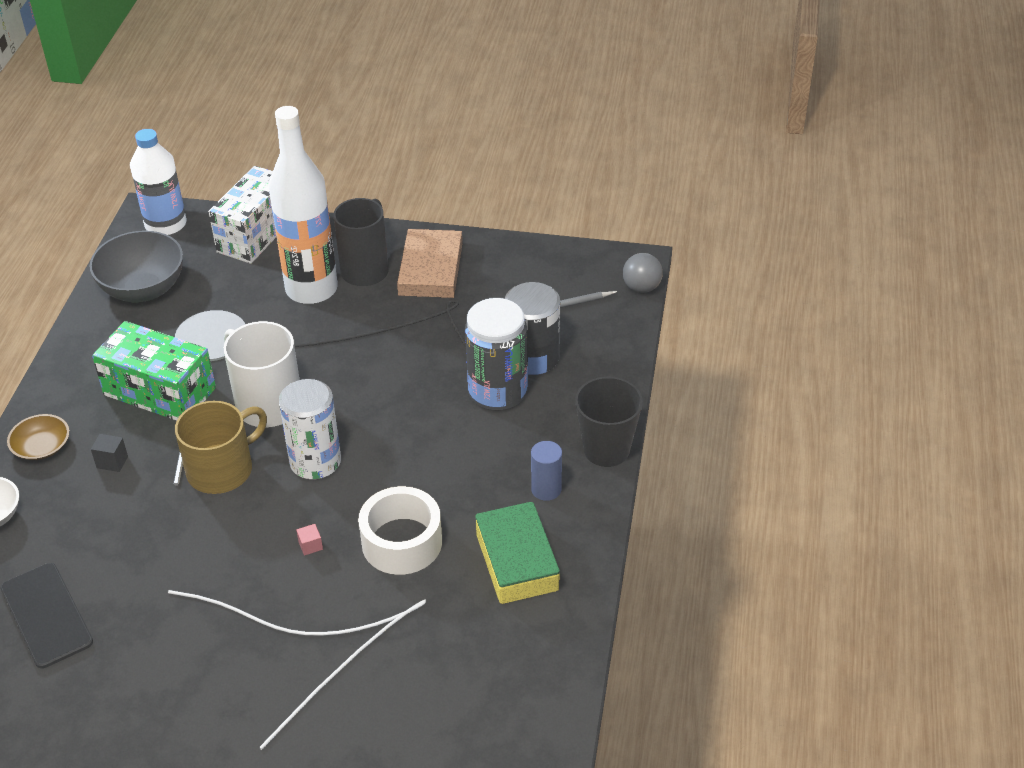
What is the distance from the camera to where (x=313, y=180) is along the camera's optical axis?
202.3cm

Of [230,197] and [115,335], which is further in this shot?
[230,197]

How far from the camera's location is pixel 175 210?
7.367 ft

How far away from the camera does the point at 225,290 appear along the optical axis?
2173mm

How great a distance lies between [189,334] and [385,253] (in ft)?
0.986

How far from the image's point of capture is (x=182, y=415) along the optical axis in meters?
1.883

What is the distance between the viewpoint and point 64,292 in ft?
10.570

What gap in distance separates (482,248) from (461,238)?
0.035 meters

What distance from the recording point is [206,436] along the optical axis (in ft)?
6.354

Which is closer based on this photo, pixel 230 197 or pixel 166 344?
pixel 166 344

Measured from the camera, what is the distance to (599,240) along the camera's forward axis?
2.242 metres

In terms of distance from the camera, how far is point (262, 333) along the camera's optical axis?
197.8 cm

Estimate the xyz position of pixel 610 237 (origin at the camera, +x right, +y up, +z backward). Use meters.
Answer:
(0.218, 0.324, -3.328)

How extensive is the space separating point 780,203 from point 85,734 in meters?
2.204

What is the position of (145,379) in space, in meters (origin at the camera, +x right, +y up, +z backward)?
(-0.477, 0.006, -1.956)

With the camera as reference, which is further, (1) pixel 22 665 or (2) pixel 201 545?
(2) pixel 201 545

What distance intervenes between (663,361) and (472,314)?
1.179 m

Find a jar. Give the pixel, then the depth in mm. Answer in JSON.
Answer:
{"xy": [496, 354], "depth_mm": 1916}
